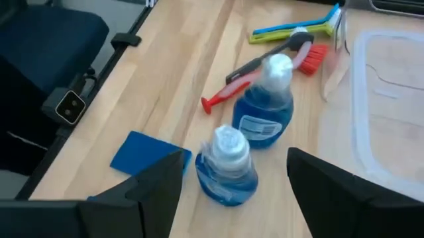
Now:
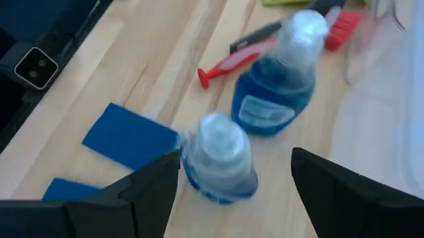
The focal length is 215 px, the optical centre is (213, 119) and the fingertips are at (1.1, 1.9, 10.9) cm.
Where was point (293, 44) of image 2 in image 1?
[271, 76]
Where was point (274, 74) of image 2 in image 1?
[261, 97]
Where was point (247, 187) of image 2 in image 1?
[250, 179]
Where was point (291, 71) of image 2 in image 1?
[273, 94]
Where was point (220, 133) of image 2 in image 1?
[229, 134]
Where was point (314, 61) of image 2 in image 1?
[288, 86]
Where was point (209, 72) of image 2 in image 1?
[210, 100]
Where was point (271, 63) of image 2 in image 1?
[258, 90]
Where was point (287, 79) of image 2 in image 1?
[271, 100]
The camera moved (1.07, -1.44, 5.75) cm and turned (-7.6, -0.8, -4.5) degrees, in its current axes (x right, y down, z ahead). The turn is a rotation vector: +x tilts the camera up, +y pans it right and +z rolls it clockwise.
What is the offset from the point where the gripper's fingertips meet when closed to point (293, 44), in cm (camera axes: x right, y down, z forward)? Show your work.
In image 1: (271, 76)
Lens distortion: small
Corrected for the turn = (271, 76) rotated by (7.6, 0.8, 4.5) degrees = (281, 50)
Disparity in x = 281 - 293 = -12 px
Pixels from centre = 281 - 213 = 68 px
Depth = (focal length * move right - pixels from centre * move ahead) / disparity = (215 * 1.07 - 68 * 5.75) / (-12) = (230.05 - 391) / (-12) = -160.95 / (-12) = 13.4 cm
Right of the camera = (x - centre x) * depth / focal length = (293 - 213) * 13.4 / 215 = 5.0 cm
Down from the camera = (y - centre y) * depth / focal length = (44 - 119) * 13.4 / 215 = -4.7 cm
Offset = (right, down, depth) - fingertips = (5.0, -4.7, 13.4) - (1.1, 1.9, 10.9) = (3.9, -6.6, 2.5) cm
Between the fingers? no
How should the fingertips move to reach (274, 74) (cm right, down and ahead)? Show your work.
In image 1: (261, 97)
Lens distortion: small
Corrected for the turn = (261, 97) rotated by (7.6, 0.8, 4.5) degrees = (268, 72)
Disparity in x = 268 - 274 = -6 px, too small to triangulate
Depth by eye ≈ 16.4 cm
Right of the camera = (x - centre x) * depth / focal length = (274 - 213) * 16.4 / 215 = 4.7 cm
Down from the camera = (y - centre y) * depth / focal length = (74 - 119) * 16.4 / 215 = -3.4 cm
Offset = (right, down, depth) - fingertips = (4.7, -3.4, 16.4) - (1.1, 1.9, 10.9) = (3.6, -5.3, 5.5) cm
Between the fingers? no
